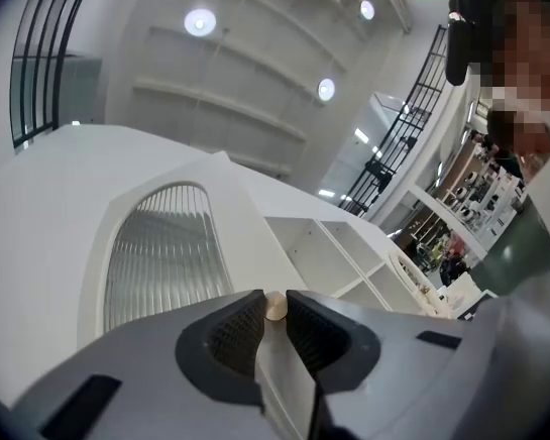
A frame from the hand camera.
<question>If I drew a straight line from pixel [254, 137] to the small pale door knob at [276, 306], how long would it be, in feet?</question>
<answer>Approximately 15.5 ft.</answer>
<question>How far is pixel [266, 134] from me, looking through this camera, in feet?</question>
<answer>Approximately 13.7 ft.</answer>
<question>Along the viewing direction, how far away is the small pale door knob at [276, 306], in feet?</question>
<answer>Approximately 0.3 ft.</answer>
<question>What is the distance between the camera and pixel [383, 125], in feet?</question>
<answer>Approximately 14.4 ft.</answer>
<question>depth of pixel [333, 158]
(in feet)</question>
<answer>Approximately 15.4 ft.</answer>
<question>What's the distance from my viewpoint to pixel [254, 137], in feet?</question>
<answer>Approximately 13.5 ft.</answer>
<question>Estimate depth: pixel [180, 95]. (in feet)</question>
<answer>Approximately 8.3 ft.</answer>
